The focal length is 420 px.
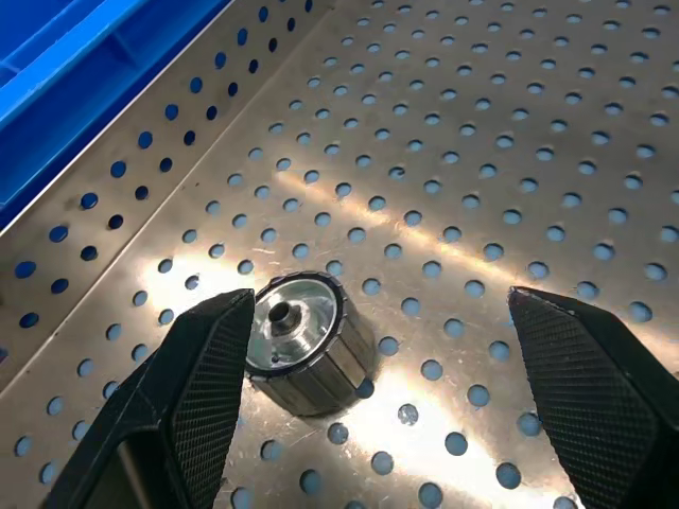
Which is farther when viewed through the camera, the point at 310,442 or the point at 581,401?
the point at 310,442

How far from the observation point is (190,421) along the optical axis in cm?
6.5

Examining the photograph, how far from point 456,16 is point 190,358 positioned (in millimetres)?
247

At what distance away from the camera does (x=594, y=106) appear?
192 millimetres

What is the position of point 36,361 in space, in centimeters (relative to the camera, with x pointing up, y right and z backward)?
(-4.6, -12.8, -17.8)

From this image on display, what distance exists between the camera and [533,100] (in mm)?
200

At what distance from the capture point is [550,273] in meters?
0.159

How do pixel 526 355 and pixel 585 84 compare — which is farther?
pixel 585 84

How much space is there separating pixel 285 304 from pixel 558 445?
0.285 feet

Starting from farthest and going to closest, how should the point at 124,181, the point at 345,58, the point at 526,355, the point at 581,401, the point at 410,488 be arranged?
1. the point at 345,58
2. the point at 124,181
3. the point at 410,488
4. the point at 526,355
5. the point at 581,401

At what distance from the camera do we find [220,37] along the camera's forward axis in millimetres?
198

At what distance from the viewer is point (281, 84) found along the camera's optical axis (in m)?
0.235

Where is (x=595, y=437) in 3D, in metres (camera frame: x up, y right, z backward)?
(-0.031, 0.044, -0.070)

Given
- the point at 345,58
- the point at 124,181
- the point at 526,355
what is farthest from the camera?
the point at 345,58

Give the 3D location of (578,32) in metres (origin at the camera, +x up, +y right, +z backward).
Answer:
(0.116, 0.128, -0.216)

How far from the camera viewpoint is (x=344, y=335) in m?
0.135

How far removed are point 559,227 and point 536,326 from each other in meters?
0.094

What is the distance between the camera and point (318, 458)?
14.0 centimetres

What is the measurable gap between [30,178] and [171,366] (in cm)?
14.1

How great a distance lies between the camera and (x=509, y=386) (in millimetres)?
142

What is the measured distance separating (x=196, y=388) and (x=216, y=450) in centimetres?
1.6

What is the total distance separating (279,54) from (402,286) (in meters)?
0.154
